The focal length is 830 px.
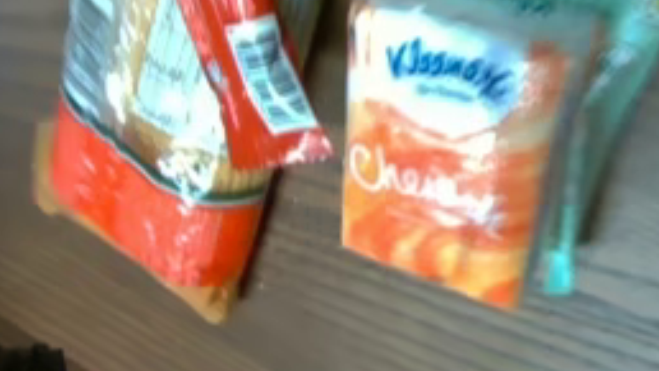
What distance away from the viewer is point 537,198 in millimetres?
184

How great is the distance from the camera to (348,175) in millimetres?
208

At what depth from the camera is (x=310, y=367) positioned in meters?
0.328

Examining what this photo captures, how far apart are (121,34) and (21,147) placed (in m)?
0.132

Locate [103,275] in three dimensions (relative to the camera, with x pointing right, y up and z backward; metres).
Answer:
(-0.094, -0.037, -0.378)

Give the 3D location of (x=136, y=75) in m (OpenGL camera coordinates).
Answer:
(-0.058, 0.034, -0.263)

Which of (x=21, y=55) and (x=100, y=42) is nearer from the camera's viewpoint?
(x=100, y=42)

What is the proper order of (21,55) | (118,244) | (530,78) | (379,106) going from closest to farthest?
(530,78)
(379,106)
(118,244)
(21,55)

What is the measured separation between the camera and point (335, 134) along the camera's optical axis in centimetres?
27.3

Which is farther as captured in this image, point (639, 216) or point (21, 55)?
point (21, 55)

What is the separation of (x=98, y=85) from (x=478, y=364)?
154mm

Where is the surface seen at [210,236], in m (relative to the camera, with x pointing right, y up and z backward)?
(-0.037, -0.016, -0.285)

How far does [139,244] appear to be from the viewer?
29.7 centimetres

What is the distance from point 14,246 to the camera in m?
0.407

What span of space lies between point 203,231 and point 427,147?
0.391 feet

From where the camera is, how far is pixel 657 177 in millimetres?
215

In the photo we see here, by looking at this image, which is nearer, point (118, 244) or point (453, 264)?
point (453, 264)

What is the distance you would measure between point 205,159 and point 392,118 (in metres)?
0.095

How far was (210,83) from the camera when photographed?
0.793 ft

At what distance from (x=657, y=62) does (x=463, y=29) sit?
0.214 ft

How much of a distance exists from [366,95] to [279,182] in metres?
0.111

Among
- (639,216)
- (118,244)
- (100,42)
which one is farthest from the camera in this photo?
(118,244)

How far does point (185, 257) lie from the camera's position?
29.1 cm
